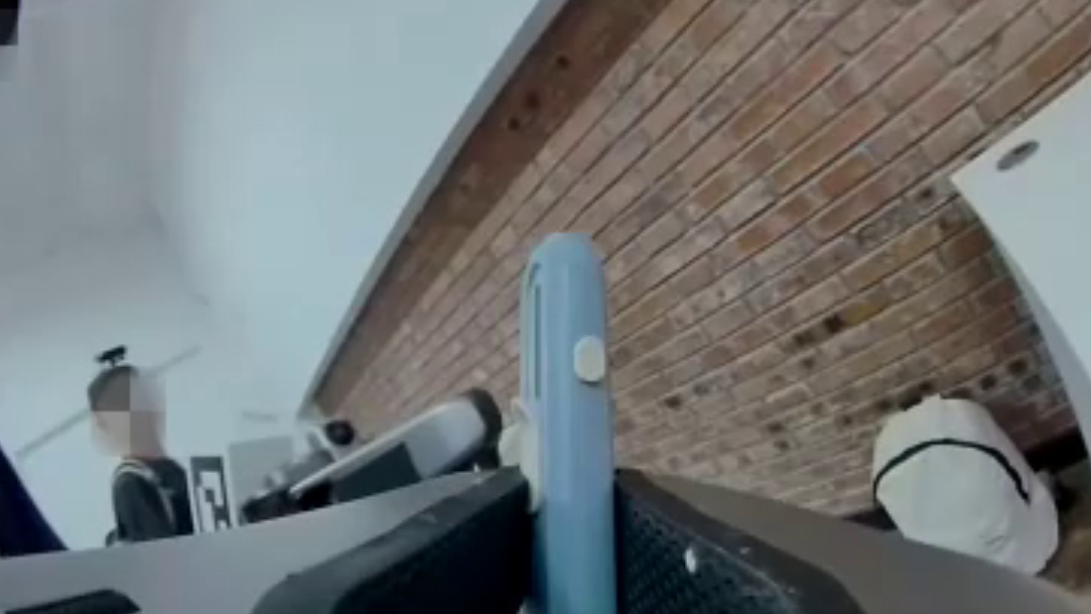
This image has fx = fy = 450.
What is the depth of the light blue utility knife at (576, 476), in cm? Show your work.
Physical size ≈ 2.1 cm
Edge pixels: (524, 478), (615, 476)
Apparent size = sqrt((615 - 524)^2 + (478 - 476)^2) = 91 px
Depth = focal length * physical size / apparent size = 450 * 2.1 / 91 = 10.4 cm
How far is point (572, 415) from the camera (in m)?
0.105
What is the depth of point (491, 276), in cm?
125.2
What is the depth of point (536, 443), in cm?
10.6
